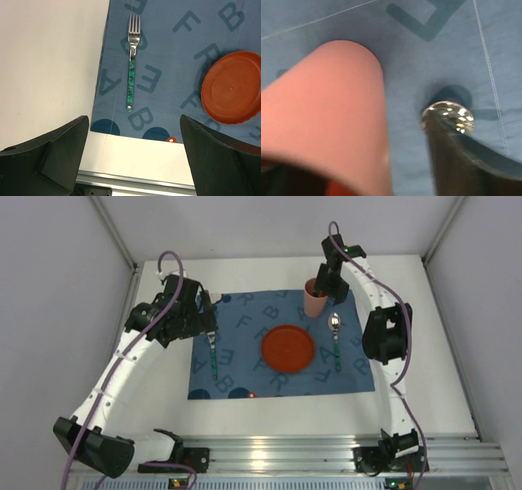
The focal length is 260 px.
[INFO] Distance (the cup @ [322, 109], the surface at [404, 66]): 10.0cm
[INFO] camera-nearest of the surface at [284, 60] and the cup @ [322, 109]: The cup @ [322, 109]
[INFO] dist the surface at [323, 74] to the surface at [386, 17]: 6.8cm
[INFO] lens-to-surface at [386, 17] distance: 17.2cm
